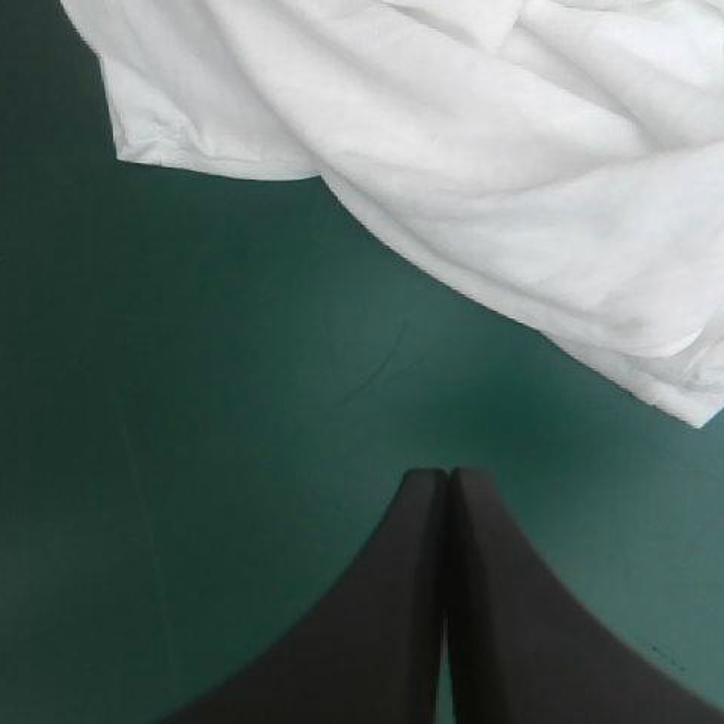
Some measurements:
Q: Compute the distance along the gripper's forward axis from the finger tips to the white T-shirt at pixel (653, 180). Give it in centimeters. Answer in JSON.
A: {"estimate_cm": 13.2}
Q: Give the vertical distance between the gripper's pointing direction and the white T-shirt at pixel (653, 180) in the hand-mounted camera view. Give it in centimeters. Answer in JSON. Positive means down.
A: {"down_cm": -3.3}
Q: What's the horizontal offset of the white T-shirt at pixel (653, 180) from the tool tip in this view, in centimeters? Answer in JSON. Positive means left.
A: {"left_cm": -6.6}
